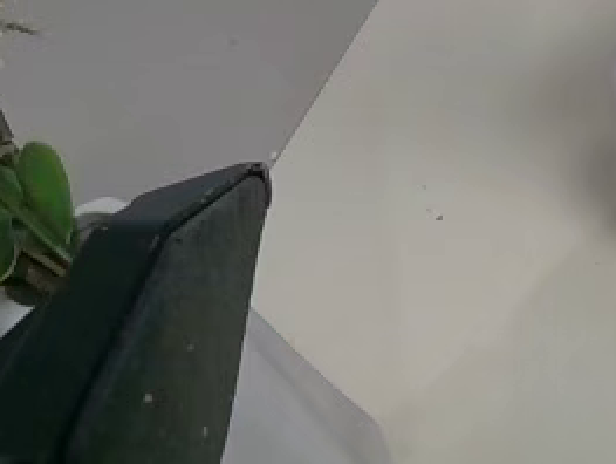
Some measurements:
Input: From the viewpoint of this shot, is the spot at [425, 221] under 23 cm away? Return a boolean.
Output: False
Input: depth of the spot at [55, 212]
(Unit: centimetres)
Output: 24.3 cm
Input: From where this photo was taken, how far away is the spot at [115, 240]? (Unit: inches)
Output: 3.2 in
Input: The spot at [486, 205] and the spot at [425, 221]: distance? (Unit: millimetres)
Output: 28 mm
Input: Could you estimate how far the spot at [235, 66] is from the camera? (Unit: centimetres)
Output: 57.5 cm
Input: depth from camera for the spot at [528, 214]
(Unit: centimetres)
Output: 38.7 cm
